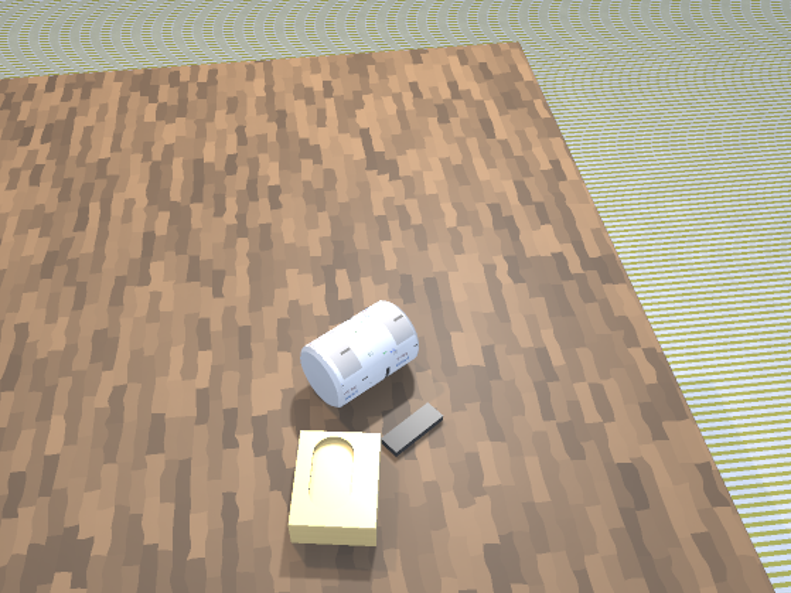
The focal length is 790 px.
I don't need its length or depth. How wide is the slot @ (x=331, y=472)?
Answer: around 4.0 centimetres
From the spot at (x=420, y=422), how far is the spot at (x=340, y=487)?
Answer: around 12.1 centimetres
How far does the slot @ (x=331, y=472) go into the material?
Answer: around 0.7 centimetres
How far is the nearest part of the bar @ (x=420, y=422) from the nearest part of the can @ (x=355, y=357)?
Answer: around 4.8 centimetres
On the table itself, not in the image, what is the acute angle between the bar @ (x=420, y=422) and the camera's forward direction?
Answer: around 46 degrees
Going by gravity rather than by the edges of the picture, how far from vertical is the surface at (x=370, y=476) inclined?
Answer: around 90 degrees
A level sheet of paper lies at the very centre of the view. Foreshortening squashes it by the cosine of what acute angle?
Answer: around 44 degrees
